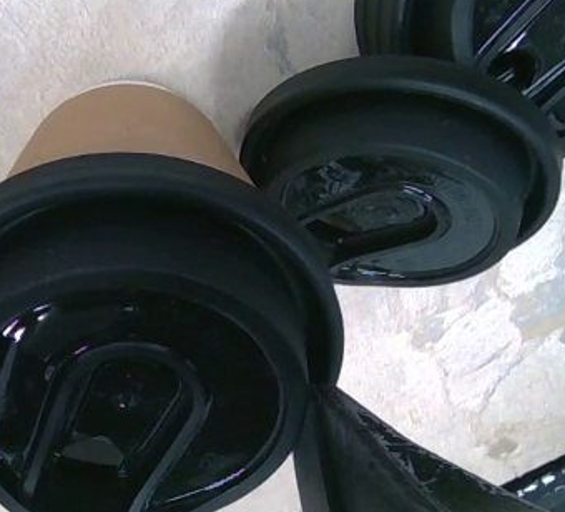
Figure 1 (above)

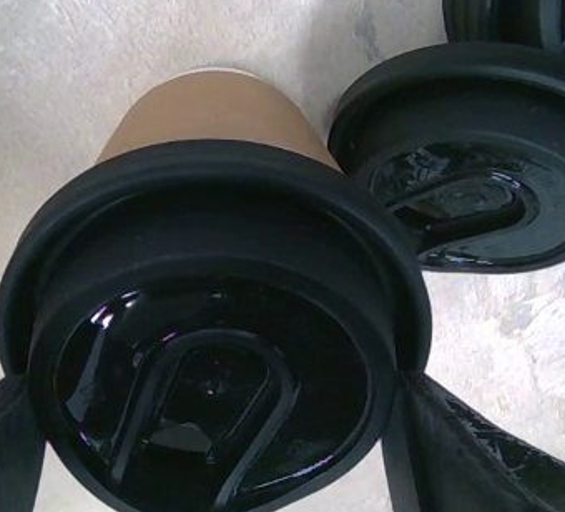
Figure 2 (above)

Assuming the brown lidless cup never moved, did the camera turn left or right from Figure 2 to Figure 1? right
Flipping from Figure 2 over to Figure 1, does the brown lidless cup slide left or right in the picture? left
